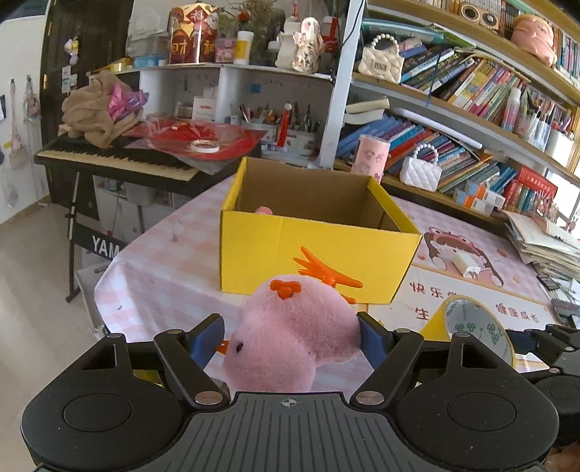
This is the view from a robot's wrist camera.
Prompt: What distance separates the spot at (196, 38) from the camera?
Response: about 72.4 centimeters

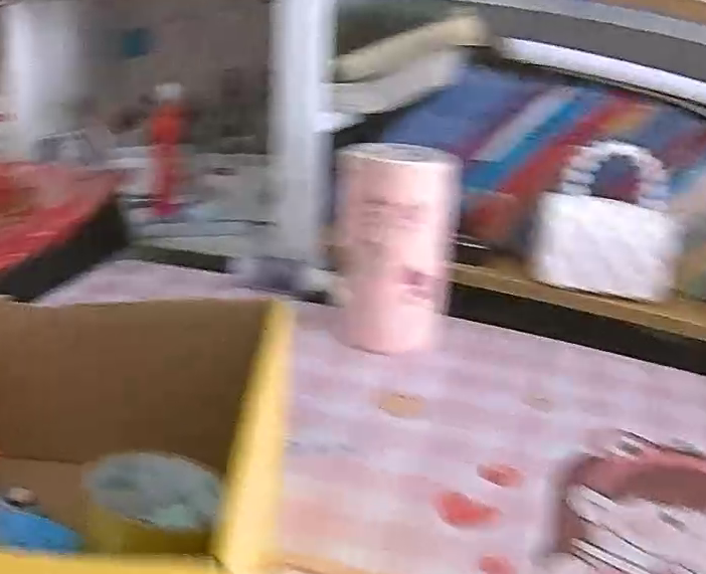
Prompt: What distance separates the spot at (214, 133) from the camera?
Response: about 93.5 centimeters

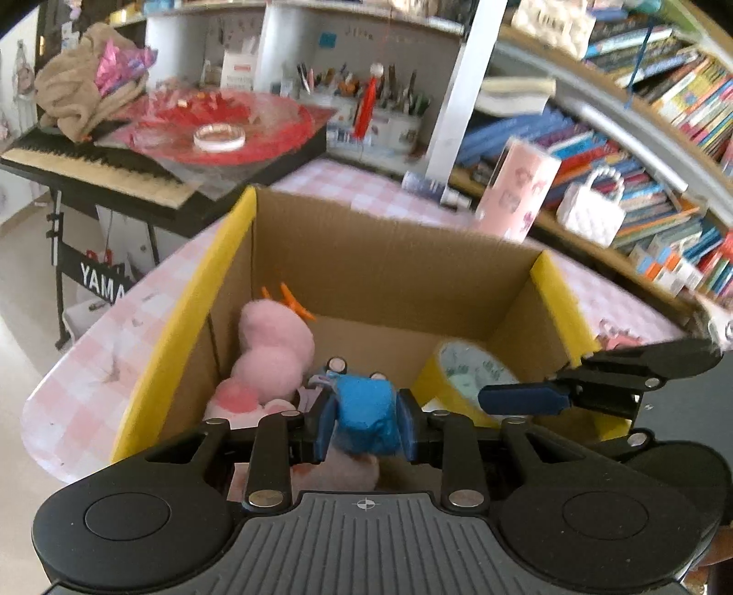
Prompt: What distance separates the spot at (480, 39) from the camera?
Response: about 36.2 centimeters

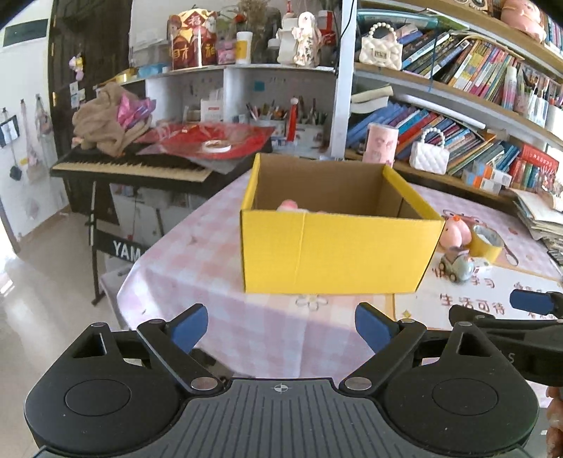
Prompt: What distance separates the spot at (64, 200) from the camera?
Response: about 184.4 centimeters

